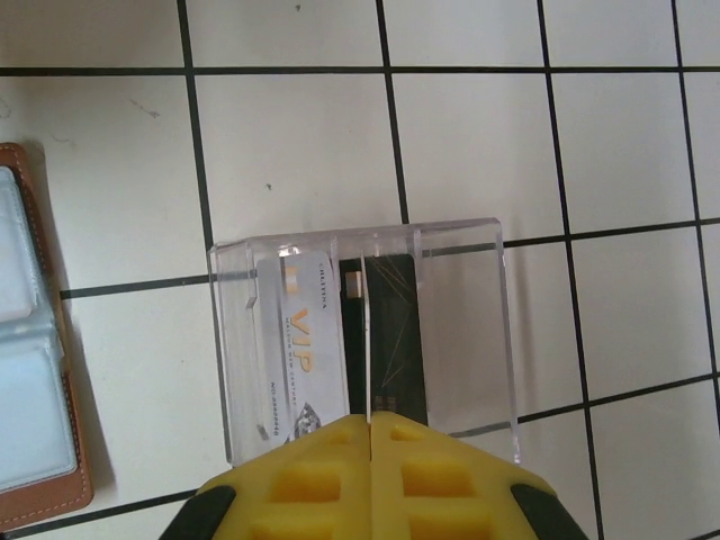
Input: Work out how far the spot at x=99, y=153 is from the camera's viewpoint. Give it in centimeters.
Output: 20.1 centimeters
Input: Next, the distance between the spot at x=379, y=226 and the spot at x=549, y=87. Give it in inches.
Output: 5.4 inches
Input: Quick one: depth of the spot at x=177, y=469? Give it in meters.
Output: 0.206 meters
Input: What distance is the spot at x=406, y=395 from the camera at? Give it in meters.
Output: 0.181 meters
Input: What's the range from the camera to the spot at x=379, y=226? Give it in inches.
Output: 9.1 inches
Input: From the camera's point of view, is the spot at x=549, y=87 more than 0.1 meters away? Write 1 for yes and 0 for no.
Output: 1
